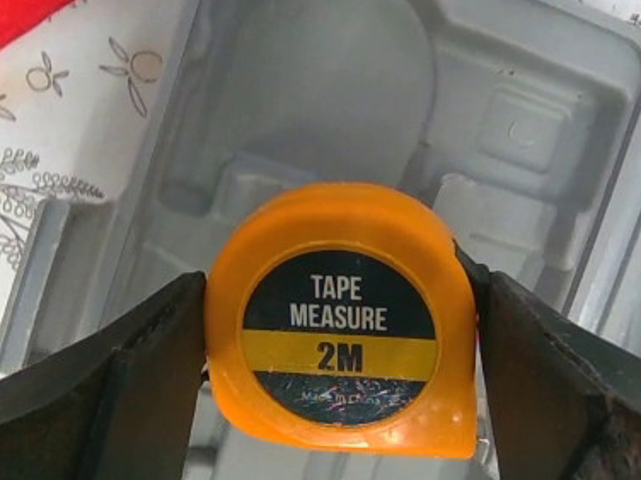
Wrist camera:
Input: Between the open grey tool case at [374, 65] and the round orange tape measure at [336, 324], which is further from where the shot was taken?
Output: The open grey tool case
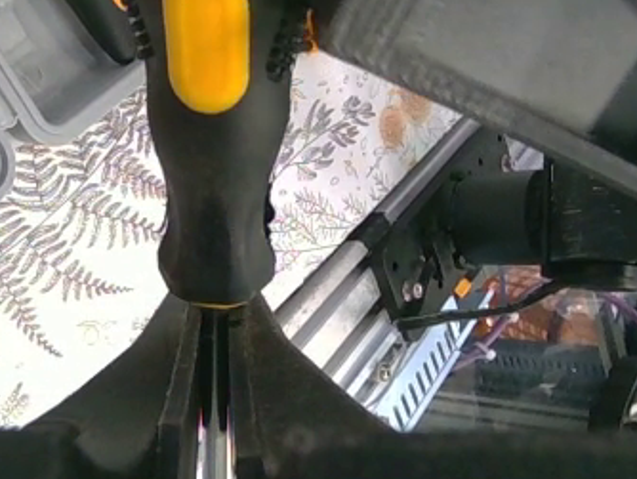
Input: Between the spot at pixel [256, 33] and the spot at pixel [527, 224], which is further from where the shot was taken?
Output: The spot at pixel [527, 224]
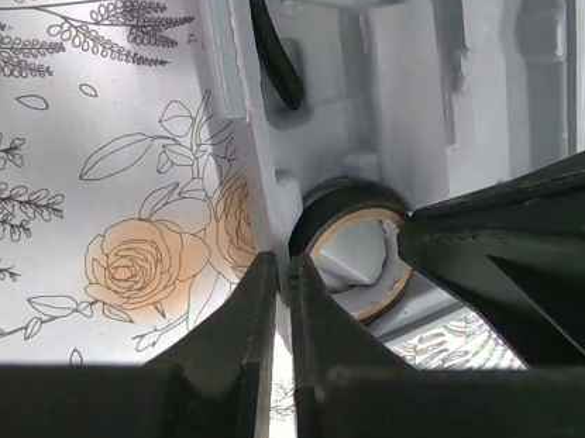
Input: Between the spot at pixel [178, 103] and the spot at pixel [368, 258], which is further from where the shot was taken?
Output: The spot at pixel [368, 258]
